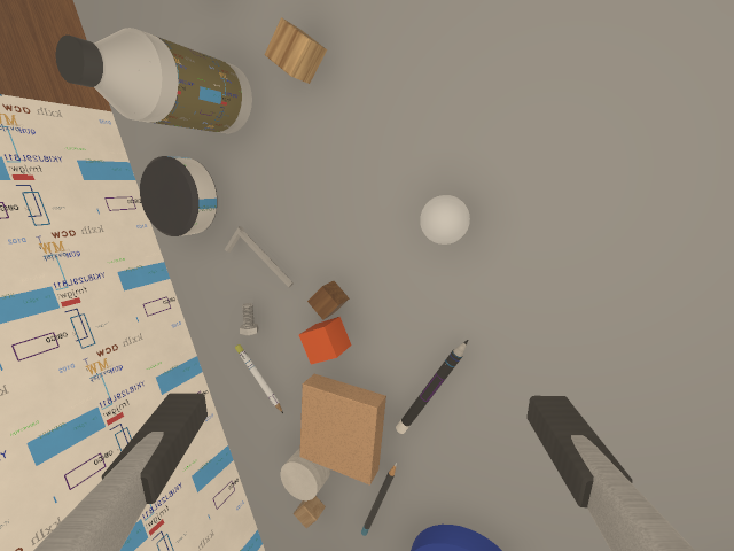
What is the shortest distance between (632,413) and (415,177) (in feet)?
0.856

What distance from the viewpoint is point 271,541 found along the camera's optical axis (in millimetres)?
526

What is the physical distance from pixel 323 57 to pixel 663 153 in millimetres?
279

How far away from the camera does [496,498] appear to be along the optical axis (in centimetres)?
37.9

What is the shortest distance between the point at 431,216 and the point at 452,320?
4.14 inches

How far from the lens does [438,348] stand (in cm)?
36.8

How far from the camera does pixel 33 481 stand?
0.570 metres

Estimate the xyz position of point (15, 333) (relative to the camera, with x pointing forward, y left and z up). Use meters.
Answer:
(0.586, 0.526, -0.087)

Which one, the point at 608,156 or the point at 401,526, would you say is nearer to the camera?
the point at 608,156

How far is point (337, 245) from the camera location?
387 mm

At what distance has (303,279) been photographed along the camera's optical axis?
1.353ft

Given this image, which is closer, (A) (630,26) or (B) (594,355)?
(A) (630,26)

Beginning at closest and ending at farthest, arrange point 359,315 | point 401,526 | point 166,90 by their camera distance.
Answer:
point 166,90 → point 359,315 → point 401,526

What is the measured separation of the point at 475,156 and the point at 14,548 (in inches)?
30.37

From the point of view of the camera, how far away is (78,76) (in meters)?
0.269

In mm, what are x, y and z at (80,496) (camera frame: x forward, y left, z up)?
(616, 450, -347)

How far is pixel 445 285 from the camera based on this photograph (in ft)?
1.155
